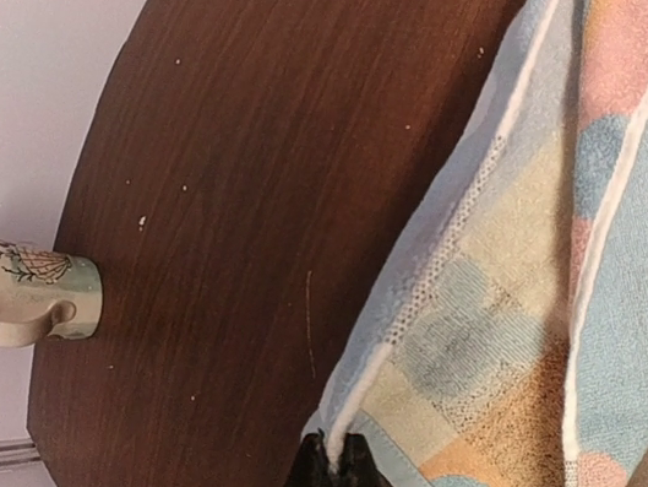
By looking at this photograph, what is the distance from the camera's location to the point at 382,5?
0.694 ft

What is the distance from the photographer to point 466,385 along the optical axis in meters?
0.157

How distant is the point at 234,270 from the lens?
0.242 m

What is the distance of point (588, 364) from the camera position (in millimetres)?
131

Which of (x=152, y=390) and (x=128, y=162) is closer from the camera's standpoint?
(x=152, y=390)

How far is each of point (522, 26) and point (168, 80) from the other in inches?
10.91

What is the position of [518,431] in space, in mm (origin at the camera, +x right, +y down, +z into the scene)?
(79, 76, 143)

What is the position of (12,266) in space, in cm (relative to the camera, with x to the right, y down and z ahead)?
(-23.9, 1.8, 25.5)

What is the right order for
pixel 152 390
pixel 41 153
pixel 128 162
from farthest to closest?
pixel 41 153
pixel 128 162
pixel 152 390

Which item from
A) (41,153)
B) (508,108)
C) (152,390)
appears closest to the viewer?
(508,108)

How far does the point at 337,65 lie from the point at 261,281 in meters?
0.131

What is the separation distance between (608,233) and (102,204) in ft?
1.253

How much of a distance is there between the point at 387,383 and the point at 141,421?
21.2 cm

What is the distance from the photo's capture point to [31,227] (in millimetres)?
377

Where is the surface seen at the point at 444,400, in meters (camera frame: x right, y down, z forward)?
(0.051, 0.066, 0.161)

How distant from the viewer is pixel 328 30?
0.230 meters

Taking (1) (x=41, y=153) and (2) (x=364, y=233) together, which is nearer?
(2) (x=364, y=233)

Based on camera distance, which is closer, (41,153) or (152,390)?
(152,390)

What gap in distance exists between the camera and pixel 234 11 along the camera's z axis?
0.931 ft

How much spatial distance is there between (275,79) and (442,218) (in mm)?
145

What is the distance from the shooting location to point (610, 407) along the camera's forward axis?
125 mm

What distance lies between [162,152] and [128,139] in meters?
0.065

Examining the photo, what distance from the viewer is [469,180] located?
0.168 metres
